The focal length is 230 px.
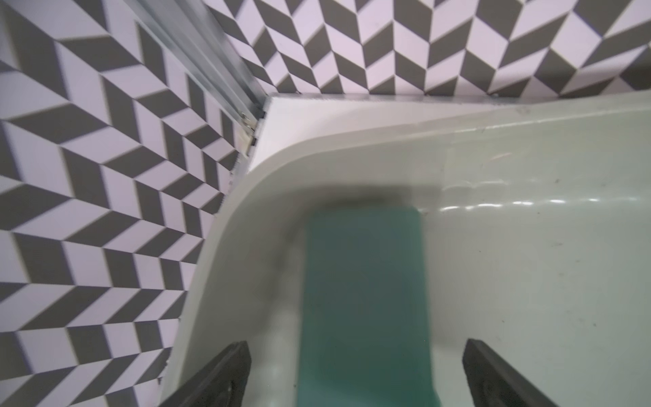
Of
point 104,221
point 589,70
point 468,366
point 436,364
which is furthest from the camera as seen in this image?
point 104,221

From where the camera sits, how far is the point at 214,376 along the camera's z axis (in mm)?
73

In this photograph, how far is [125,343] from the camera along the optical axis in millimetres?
211

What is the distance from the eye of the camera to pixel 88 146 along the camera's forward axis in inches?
6.46

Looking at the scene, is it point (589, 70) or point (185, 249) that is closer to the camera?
point (589, 70)

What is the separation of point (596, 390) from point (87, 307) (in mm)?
339

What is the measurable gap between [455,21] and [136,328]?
0.358 m

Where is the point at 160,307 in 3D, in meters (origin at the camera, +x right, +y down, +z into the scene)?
(-0.180, 0.097, 0.235)

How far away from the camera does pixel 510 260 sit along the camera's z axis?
138 mm

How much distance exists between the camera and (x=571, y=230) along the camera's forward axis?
0.135 metres

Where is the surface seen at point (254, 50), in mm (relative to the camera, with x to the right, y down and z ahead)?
(-76, -141, 218)

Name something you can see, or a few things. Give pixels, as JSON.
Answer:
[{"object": "dark green pencil case", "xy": [366, 282]}]

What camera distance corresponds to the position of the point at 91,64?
159 millimetres

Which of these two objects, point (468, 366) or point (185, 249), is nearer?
point (468, 366)

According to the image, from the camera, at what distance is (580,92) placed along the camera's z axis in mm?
170

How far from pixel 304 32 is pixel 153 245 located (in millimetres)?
228

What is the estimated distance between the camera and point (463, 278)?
0.464ft
